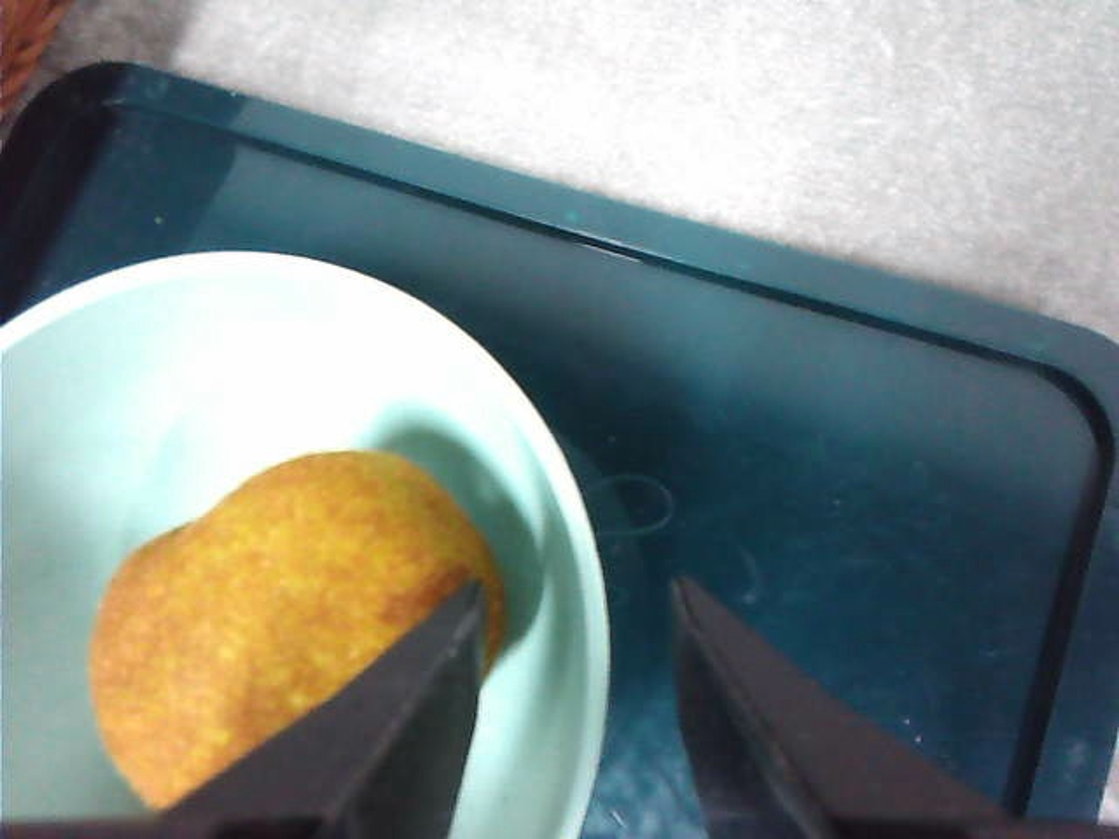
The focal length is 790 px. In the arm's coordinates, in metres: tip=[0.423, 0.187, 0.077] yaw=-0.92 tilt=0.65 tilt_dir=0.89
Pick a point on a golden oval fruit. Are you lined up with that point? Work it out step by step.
Golden oval fruit: at (264, 612)
Going straight down, the gripper lands at: (579, 606)
Error right in the picture ≈ -0.044 m
Error up in the picture ≈ -0.002 m
Picture right, in the arm's axes = (cos(yaw), sin(yaw)) = (cos(-0.92), sin(-0.92)) = (0.606, -0.796)
Picture up, in the arm's axes = (-sin(yaw), cos(yaw)) = (0.796, 0.606)
Move = error right × picture right + error up × picture up = -0.044 × (0.606, -0.796) + (-0.002) × (0.796, 0.606) = (-0.028, 0.034) m
Goal = tip + move = (0.423, 0.187) + (-0.028, 0.034) = (0.395, 0.221) m
Length of the move = √((-0.028)² + 0.034²) = 0.044 m
Lined up (within 0.02 m)? 0.044 ≥ 0.02, so no
